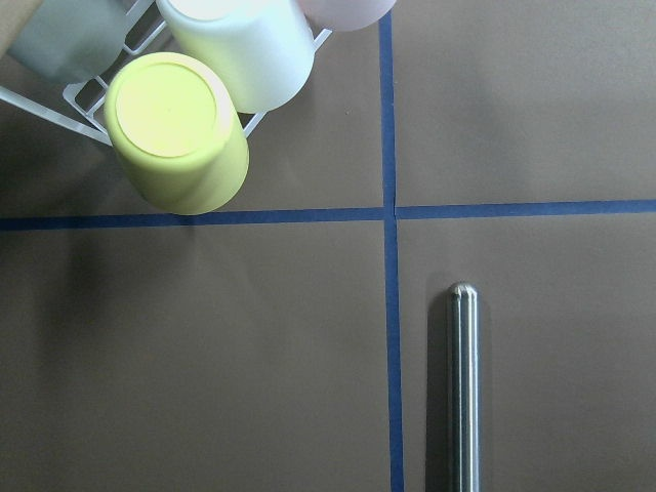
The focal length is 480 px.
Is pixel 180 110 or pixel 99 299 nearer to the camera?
pixel 180 110

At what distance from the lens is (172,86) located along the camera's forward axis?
0.701 ft

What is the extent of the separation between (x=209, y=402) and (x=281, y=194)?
170 mm

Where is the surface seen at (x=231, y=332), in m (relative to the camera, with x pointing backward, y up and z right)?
(-0.369, -0.065, -0.075)

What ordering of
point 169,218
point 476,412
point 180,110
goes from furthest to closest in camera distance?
point 169,218
point 476,412
point 180,110

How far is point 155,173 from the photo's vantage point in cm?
22.1

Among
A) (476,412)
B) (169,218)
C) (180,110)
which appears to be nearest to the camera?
(180,110)

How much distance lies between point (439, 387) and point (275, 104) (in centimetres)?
23.7

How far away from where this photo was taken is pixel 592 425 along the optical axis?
0.36 m

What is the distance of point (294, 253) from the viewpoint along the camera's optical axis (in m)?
0.37

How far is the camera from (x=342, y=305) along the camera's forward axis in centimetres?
36.5

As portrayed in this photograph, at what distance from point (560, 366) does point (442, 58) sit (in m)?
0.25

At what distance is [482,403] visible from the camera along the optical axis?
36.1 cm

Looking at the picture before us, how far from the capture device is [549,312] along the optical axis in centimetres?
35.9

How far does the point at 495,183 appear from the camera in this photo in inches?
14.21

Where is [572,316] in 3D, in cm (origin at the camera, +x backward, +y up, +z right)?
(-35.8, -5.1, 18.3)

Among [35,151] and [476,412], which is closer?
[476,412]

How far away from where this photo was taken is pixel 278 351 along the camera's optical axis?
0.37 meters

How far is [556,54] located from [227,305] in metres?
0.32

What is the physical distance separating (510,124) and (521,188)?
0.05 m

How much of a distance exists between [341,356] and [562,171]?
217 mm

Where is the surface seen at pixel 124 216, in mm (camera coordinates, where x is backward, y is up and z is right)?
(-372, 25, -159)
